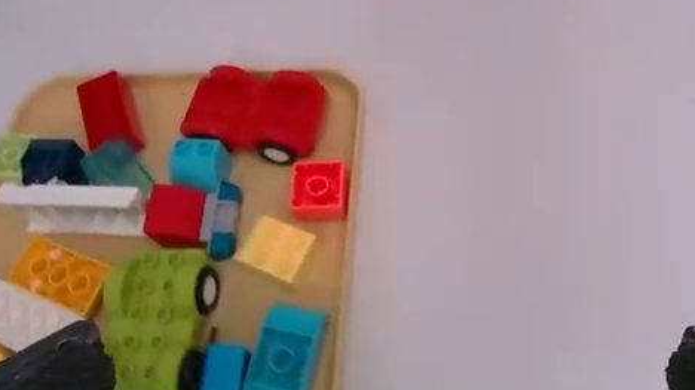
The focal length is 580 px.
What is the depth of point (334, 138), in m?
0.40
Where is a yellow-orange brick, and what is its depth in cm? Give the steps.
Position in the image: (58, 273)
Endpoints: (50, 299), (72, 249)
Span in the image = √((72 - 50)² + (299 - 249)²) = 55 px
True span ≈ 3.2 cm
Depth = focal length × true span / span in the image = 580 × 3.2 / 55 = 33.7 cm
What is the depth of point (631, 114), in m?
0.38
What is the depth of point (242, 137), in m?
0.39
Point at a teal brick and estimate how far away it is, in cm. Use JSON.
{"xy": [285, 362], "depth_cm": 31.0}
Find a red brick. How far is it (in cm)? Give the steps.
Position in the image: (321, 189)
Endpoints: (319, 160), (319, 218)
Span in the image = 218 - 160 = 58 px
True span ≈ 3.7 cm
Depth = focal length × true span / span in the image = 580 × 3.7 / 58 = 37.0 cm
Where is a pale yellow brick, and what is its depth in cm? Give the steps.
Position in the image: (276, 251)
Endpoints: (265, 272), (286, 223)
Span in the image = √((286 - 265)² + (272 - 223)²) = 53 px
True span ≈ 3.1 cm
Depth = focal length × true span / span in the image = 580 × 3.1 / 53 = 33.9 cm
